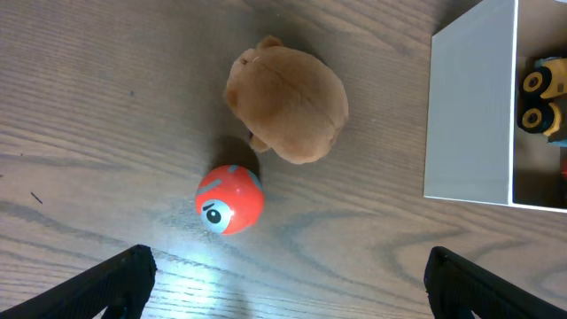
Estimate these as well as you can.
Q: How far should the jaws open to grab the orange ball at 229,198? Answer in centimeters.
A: Roughly 5.4 cm.
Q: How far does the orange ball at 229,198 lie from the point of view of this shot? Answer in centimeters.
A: Its depth is about 22.3 cm.
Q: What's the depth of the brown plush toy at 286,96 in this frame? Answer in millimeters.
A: Maybe 216 mm.
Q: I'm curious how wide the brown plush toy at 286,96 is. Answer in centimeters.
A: About 10.1 cm.
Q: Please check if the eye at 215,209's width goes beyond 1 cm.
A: Yes.
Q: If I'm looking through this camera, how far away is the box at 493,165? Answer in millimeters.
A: The depth is 228 mm.
